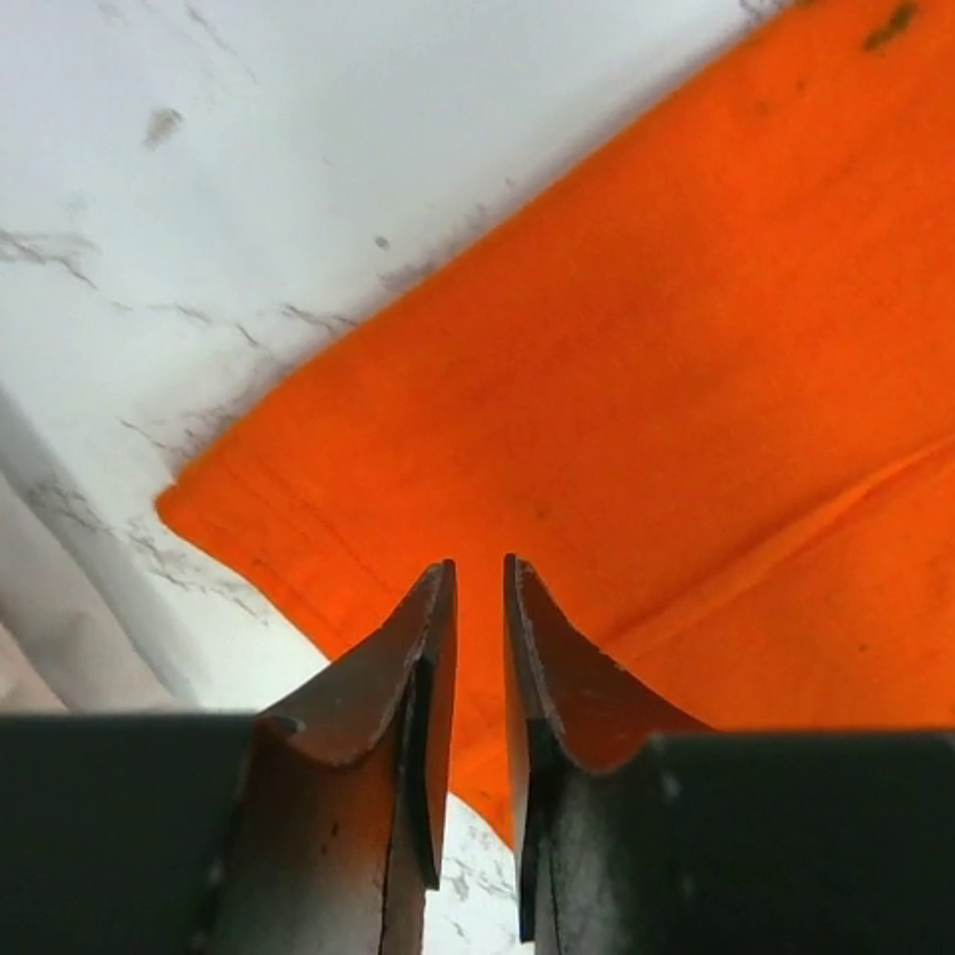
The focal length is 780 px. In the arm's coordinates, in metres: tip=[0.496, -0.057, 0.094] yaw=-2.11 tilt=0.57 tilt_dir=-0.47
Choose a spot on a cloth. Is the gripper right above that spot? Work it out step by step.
Cloth: pixel (772, 382)
Where the gripper would land: (492, 461)
Error right in the image: about 0.077 m
Error up in the image: about 0.023 m
Image right, in the arm's axes = (cos(yaw), sin(yaw)) = (cos(-2.11), sin(-2.11)) = (-0.513, -0.858)
Image up, in the arm's axes = (-sin(yaw), cos(yaw)) = (0.858, -0.513)
Move = error right * image right + error up * image up = 0.077 * (-0.513, -0.858) + 0.023 * (0.858, -0.513) = (-0.020, -0.078) m
Target = tip + move = (0.496, -0.057) + (-0.020, -0.078) = (0.476, -0.135) m
Length of the move = sqrt((-0.020)^2 + (-0.078)^2) = 0.081 m
Lined up (within 0.02 m)? 0.081 >= 0.02, so no
